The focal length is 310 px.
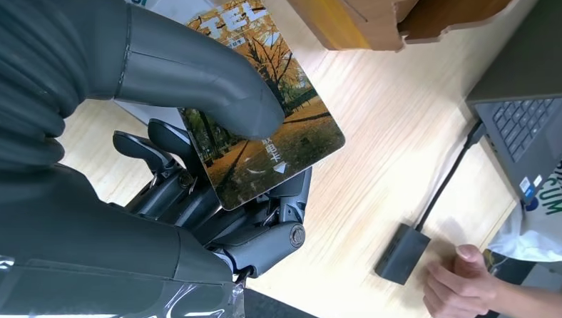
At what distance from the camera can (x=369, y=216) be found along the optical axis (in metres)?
0.34

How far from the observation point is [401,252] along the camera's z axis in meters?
0.37

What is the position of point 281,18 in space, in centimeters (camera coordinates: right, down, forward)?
(0.0, -11.1, 24.6)

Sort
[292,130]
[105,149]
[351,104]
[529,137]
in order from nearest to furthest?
[292,130] → [105,149] → [351,104] → [529,137]

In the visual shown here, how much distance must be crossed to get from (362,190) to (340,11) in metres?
0.19

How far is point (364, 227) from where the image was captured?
0.35 m

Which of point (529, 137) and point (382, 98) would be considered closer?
point (382, 98)

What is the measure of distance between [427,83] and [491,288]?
279 millimetres

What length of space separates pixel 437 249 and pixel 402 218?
0.10 metres

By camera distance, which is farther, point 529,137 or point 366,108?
point 529,137

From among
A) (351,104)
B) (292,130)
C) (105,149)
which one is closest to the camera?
(292,130)

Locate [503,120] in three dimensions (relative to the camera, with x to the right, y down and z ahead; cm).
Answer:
(27.4, -4.7, 38.2)

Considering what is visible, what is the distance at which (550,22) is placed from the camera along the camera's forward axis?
12.68 inches

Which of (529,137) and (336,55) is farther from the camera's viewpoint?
(529,137)

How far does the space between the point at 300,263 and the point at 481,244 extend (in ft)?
1.08

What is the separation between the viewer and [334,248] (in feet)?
1.09

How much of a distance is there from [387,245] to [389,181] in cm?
8.5

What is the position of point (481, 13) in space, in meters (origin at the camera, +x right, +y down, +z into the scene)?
(0.097, -0.071, 0.151)

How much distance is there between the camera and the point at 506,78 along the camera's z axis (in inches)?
12.80

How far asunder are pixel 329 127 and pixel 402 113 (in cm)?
22.9

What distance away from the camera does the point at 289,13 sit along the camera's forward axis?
9.74 inches

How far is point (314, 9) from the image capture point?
0.22 m

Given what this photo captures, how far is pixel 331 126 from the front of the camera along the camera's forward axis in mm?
130
